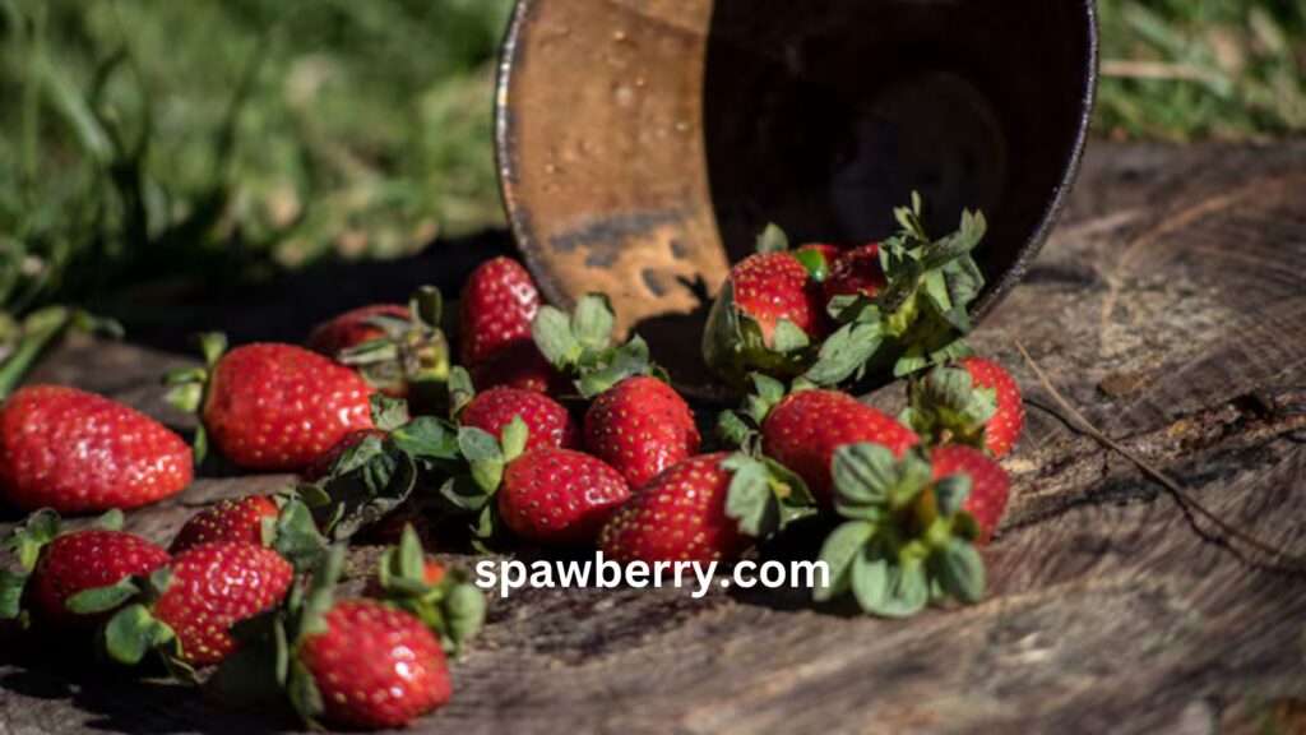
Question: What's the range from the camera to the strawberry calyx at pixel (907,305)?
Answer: 512mm.

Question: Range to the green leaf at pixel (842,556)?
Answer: 445mm.

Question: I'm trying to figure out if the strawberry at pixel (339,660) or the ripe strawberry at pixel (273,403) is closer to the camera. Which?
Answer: The strawberry.

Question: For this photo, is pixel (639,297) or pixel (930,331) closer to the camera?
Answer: Pixel (930,331).

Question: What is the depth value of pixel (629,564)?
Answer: 477mm.

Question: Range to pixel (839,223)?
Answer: 636mm.

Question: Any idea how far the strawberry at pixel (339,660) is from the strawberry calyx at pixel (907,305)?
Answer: 152mm.

